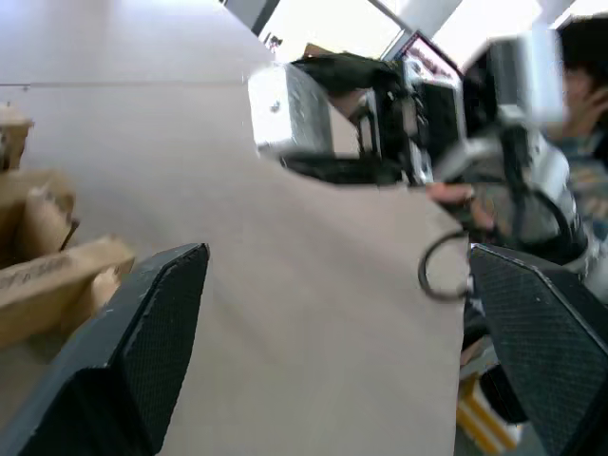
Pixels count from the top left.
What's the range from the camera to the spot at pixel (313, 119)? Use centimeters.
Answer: 19.5 cm
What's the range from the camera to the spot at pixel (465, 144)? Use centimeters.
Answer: 20.4 cm
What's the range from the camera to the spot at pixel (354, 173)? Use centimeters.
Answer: 20.6 cm
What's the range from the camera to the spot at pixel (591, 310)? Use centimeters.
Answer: 6.6 cm
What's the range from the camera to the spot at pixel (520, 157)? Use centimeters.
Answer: 18.4 cm
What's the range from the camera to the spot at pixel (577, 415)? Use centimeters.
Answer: 6.4 cm
